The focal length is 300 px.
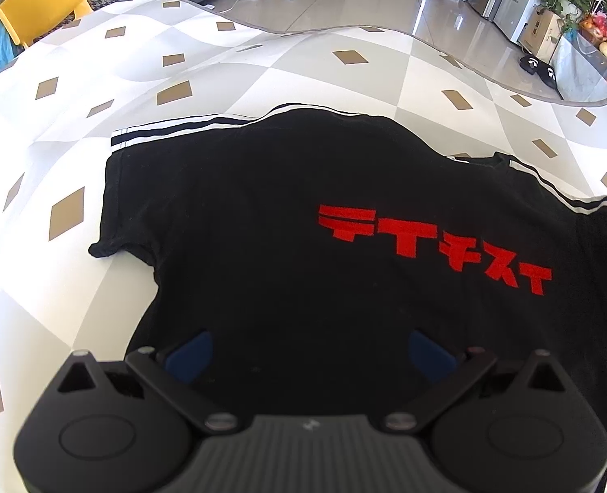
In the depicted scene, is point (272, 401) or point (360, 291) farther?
point (360, 291)

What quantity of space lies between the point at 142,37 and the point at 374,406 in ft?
2.326

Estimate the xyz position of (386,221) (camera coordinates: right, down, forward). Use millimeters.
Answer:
(61, -19, 219)

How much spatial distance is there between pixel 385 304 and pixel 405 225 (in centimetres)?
6.5

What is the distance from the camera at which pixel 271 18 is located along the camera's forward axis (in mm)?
1048

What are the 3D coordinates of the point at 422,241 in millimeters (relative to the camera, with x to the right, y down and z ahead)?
(88, -4, 213)

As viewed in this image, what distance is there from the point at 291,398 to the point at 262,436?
110 millimetres

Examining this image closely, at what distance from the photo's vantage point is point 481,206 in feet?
0.771

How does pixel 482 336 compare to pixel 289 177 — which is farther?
pixel 289 177

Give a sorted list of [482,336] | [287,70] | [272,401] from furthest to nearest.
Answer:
[287,70] > [482,336] > [272,401]

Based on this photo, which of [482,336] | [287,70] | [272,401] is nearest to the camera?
[272,401]

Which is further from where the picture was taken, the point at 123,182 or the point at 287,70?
the point at 287,70

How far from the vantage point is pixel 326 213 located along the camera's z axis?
0.217 metres

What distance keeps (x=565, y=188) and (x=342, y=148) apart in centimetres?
32.4

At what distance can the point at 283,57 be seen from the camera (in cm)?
36.8

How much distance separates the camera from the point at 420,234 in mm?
216

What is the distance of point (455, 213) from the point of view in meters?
0.228

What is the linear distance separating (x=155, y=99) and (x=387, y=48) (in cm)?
38.2

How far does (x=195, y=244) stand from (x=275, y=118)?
0.464 ft

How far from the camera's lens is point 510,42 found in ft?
4.713

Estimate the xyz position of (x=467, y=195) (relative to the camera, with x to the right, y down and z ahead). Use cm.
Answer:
(14.5, -4.7, 23.9)

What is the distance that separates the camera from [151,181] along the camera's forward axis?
8.72 inches

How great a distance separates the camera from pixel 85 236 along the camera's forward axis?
21.0cm
